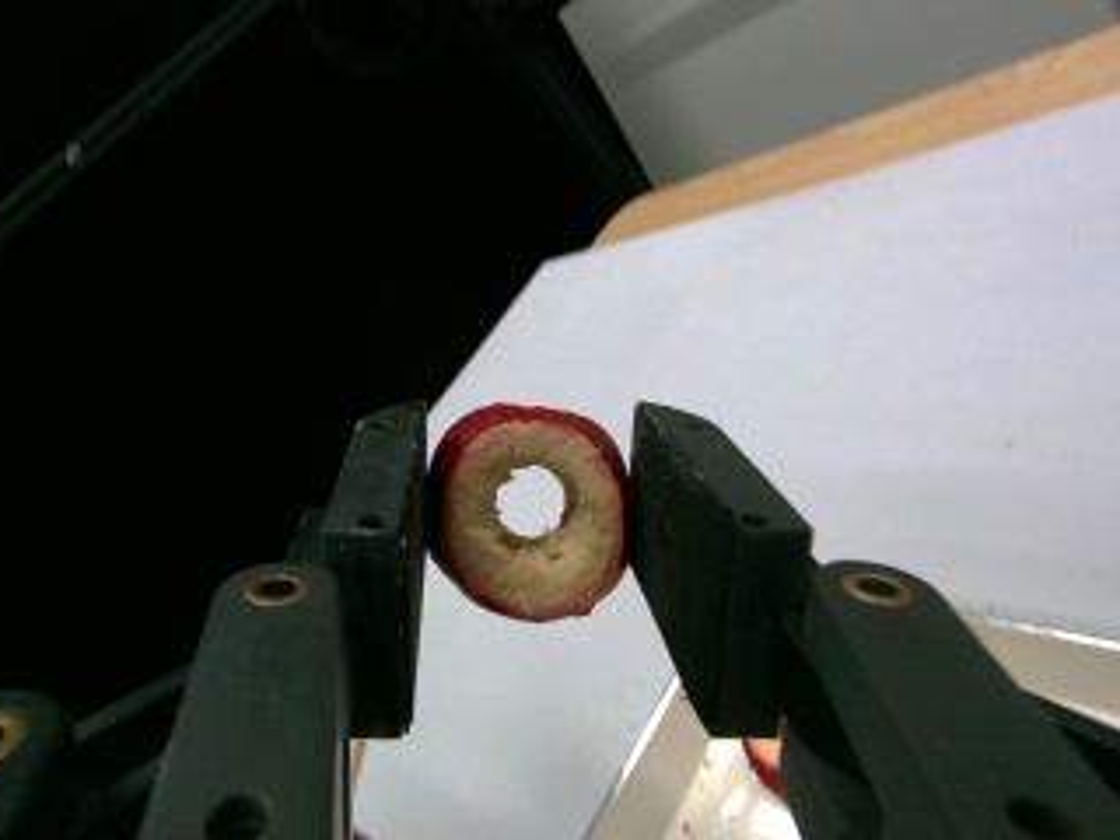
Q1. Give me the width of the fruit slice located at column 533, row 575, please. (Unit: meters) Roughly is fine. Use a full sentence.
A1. The fruit slice located at column 533, row 575 is roughly 0.02 meters across.

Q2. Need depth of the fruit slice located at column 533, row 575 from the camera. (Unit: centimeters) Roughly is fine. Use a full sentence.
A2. In camera coordinates, the fruit slice located at column 533, row 575 has a depth of 9 centimeters.

